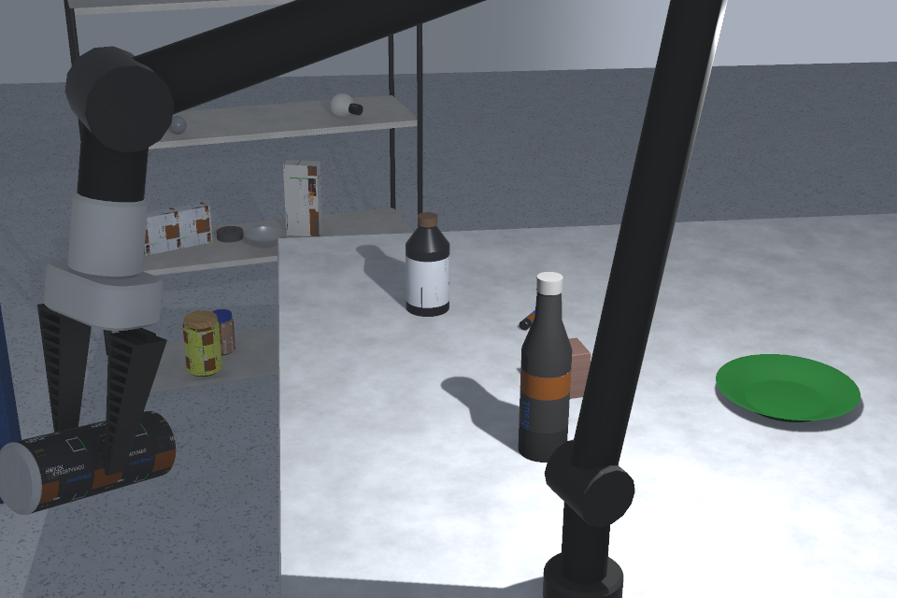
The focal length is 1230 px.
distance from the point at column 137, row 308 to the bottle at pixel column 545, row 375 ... 66 cm
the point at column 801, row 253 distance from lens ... 211 cm
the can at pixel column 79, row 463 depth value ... 89 cm
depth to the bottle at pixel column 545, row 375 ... 144 cm
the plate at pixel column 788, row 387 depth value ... 165 cm
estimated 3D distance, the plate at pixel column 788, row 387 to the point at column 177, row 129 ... 165 cm
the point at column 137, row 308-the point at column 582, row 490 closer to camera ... the point at column 137, row 308
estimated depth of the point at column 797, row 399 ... 162 cm
